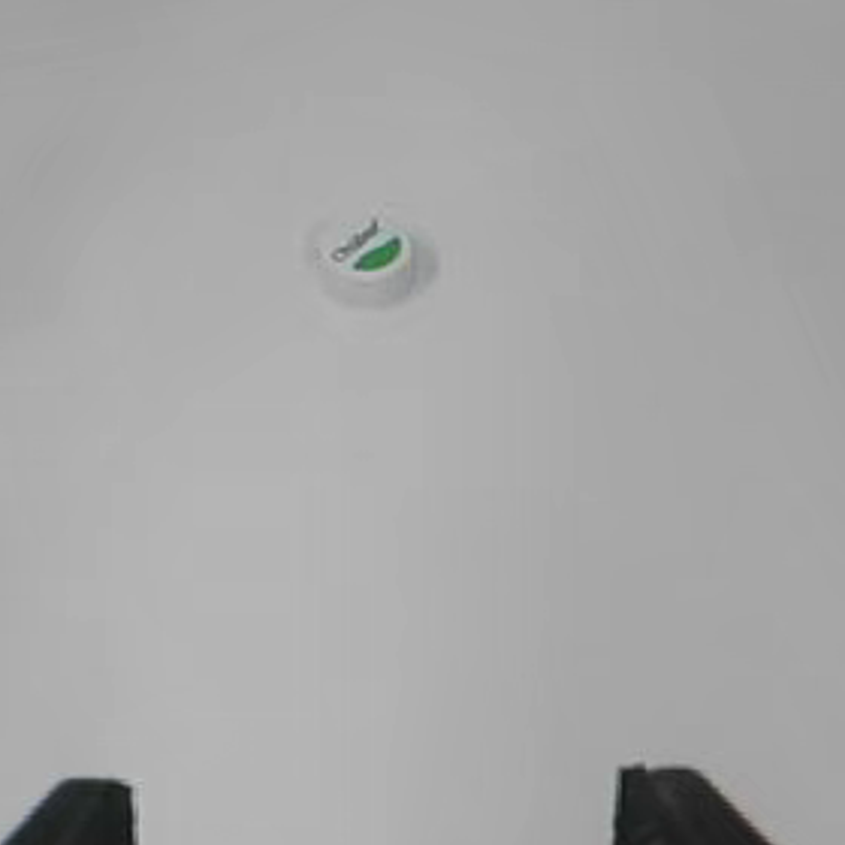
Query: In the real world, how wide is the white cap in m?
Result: The real-world width of the white cap is close to 0.031 meters.
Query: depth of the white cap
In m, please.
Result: The depth at the white cap is 0.474 meters.
